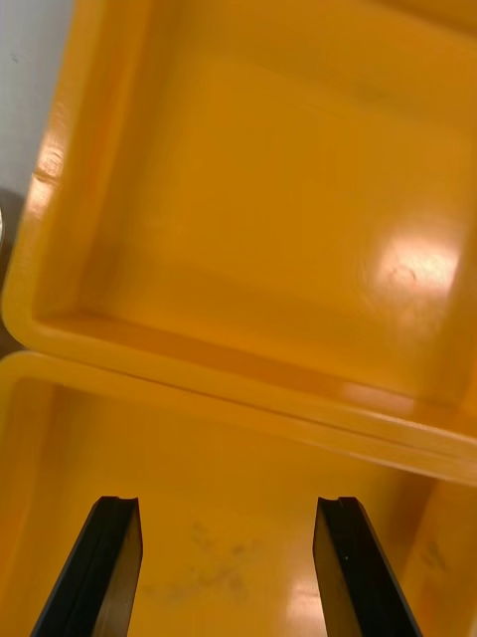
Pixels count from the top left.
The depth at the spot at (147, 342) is 9.6 in.
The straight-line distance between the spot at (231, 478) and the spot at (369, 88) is 12.0 in.
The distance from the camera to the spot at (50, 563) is 11.6 in.
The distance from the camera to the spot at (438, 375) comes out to 11.9 in.
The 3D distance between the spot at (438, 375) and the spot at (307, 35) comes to 10.6 in.
